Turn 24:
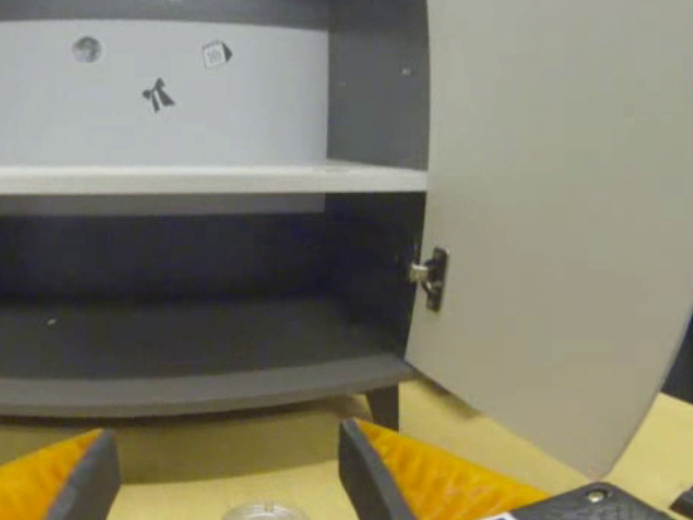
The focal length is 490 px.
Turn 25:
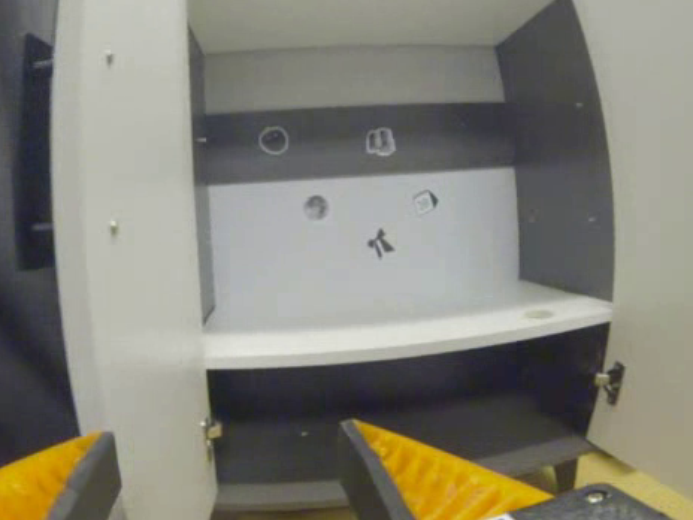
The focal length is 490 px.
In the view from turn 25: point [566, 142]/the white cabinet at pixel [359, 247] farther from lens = The white cabinet at pixel [359, 247]
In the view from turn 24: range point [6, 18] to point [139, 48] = 7.7 inches
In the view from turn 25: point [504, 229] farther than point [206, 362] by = 14.1 inches
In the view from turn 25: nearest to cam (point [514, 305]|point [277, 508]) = Point [277, 508]
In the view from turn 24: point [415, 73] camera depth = 17.4 inches
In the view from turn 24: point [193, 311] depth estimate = 22.3 inches
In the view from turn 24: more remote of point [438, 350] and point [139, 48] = Point [139, 48]
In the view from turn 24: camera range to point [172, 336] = 19.6 inches
